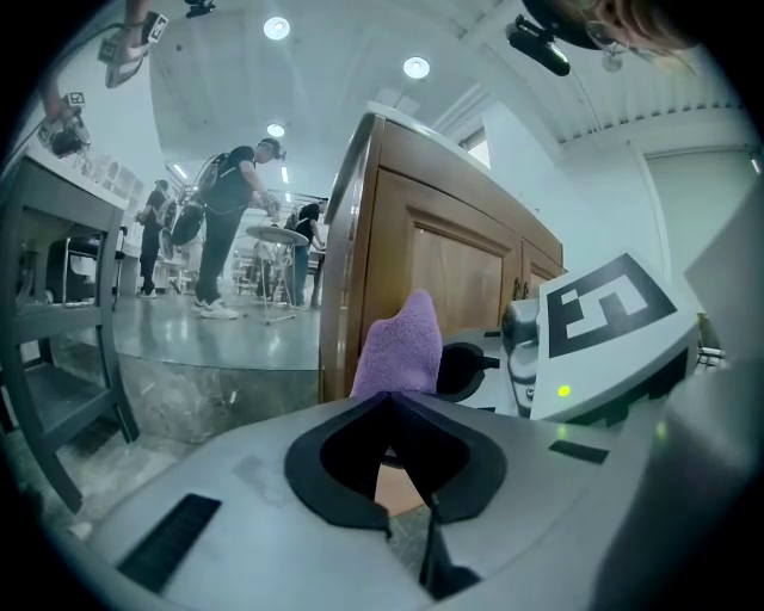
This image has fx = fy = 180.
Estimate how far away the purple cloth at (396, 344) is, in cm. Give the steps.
Physical size ≈ 5.7 cm
Opposite edges: (367, 340), (441, 352)
Size in the image = √((441 - 367)² + (352 - 340)²) = 75 px
Depth = focal length · physical size / size in the image = 180 · 5.7 / 75 = 13.7 cm
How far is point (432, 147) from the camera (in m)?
0.180
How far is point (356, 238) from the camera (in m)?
0.155
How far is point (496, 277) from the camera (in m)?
0.249
